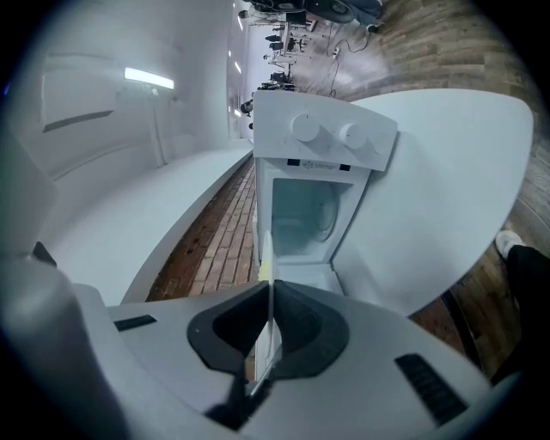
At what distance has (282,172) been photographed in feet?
0.779

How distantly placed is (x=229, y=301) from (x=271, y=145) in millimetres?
193

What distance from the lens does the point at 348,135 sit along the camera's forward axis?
15.7 centimetres

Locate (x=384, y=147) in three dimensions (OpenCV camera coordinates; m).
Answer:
(0.191, -0.125, 0.169)

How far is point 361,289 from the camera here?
266 millimetres

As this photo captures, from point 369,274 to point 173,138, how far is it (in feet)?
11.348

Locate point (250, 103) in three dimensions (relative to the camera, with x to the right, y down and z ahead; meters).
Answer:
(-0.484, -2.270, 2.033)

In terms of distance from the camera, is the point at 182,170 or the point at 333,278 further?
the point at 182,170

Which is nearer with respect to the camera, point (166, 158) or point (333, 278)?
point (333, 278)

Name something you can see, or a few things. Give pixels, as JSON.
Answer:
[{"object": "plate", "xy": [268, 259]}]

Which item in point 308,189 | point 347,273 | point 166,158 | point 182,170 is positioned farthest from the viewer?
point 166,158

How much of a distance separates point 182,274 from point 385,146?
2.530ft

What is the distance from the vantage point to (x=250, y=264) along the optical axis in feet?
1.810

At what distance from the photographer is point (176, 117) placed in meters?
1.929

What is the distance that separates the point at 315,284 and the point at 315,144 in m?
0.372

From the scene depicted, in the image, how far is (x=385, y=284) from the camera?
0.198 metres

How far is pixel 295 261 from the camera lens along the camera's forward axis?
0.422m

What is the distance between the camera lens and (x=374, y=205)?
24.6cm
